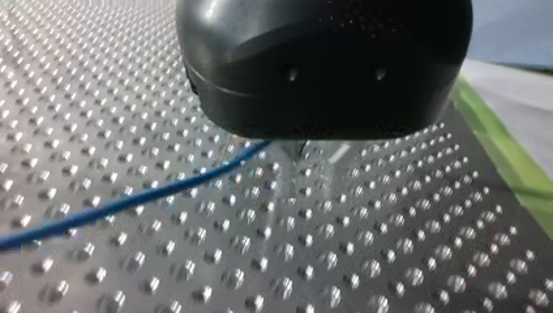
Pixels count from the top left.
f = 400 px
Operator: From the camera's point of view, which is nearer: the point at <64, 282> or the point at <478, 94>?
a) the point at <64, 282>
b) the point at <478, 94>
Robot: a) the point at <64, 282>
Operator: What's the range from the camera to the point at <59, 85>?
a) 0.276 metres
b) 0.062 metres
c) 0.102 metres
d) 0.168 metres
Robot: a) 0.276 metres
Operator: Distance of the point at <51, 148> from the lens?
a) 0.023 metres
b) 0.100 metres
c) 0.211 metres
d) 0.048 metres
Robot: c) 0.211 metres
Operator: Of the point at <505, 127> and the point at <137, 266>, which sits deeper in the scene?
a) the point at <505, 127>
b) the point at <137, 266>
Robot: a) the point at <505, 127>
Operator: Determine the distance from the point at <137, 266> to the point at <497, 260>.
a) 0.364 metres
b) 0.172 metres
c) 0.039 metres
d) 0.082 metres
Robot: b) 0.172 metres
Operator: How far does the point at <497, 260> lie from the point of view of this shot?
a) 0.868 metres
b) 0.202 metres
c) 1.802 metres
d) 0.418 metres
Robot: b) 0.202 metres
